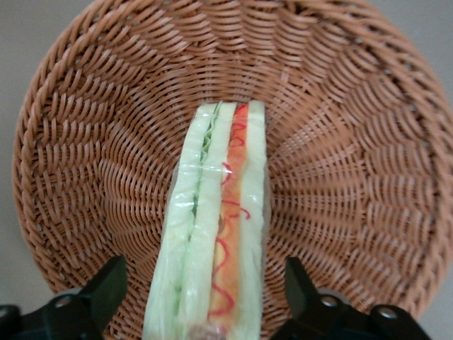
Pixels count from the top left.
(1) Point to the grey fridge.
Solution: This image doesn't seem to have a grey fridge in it.
(2) Looking through the wrist camera, do I go up or down to face the sandwich at <219, 234> head-on? Reply in plain English.
Solution: Aiming the end effector at the sandwich at <219, 234> requires, in the camera image, a move up.
